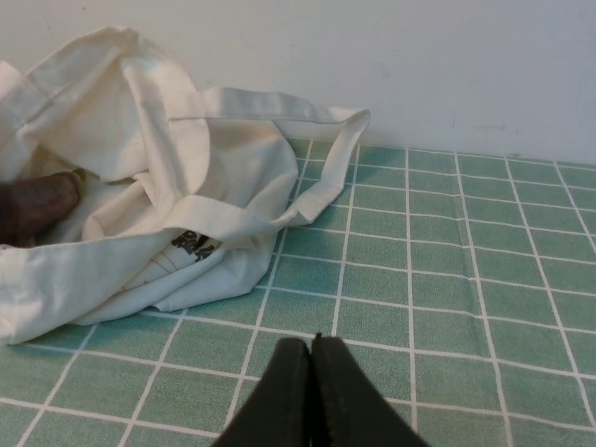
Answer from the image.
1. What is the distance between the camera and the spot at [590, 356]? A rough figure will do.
336 mm
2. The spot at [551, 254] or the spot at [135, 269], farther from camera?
The spot at [551, 254]
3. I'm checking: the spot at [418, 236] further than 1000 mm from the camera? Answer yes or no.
No
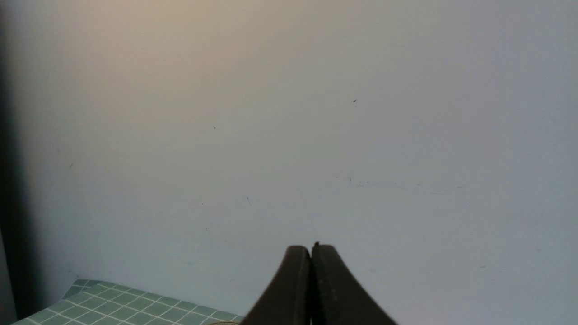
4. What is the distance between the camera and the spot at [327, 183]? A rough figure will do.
572 mm
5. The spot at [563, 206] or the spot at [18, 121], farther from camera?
The spot at [18, 121]
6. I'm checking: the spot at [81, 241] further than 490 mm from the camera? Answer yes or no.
Yes
